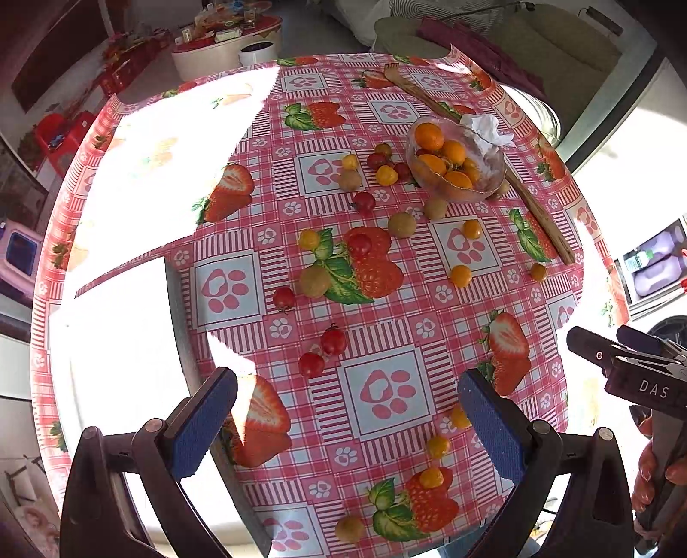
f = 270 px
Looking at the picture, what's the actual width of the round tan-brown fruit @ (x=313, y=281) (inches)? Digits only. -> 1.0
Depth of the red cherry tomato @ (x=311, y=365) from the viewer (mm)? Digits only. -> 203
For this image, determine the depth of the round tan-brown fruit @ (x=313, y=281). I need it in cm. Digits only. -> 21.8
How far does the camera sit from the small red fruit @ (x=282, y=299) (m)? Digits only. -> 0.218
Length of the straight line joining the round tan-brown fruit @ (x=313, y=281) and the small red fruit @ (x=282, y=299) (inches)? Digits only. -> 1.2
